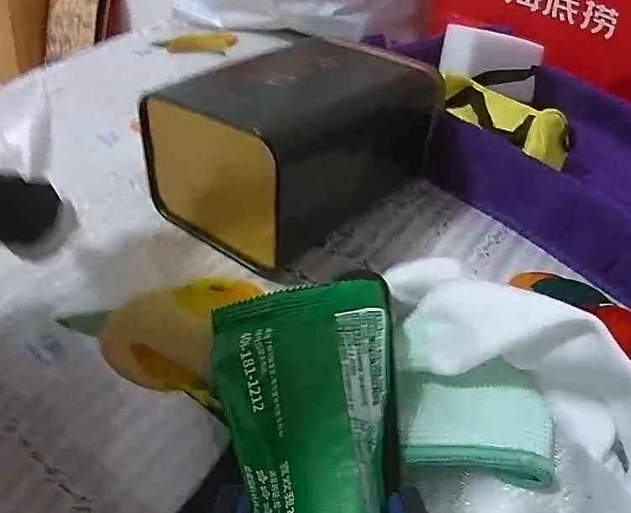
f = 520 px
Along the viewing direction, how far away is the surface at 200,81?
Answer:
20.5 cm.
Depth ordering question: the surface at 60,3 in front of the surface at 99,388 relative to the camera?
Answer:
No.
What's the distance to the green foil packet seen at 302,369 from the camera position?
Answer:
13.9 cm.
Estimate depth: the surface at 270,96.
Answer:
19.2 cm.
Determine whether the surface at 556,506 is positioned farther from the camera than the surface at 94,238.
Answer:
No.
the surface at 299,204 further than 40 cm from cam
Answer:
No.
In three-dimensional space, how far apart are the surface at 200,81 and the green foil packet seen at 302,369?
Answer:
13.1 cm.
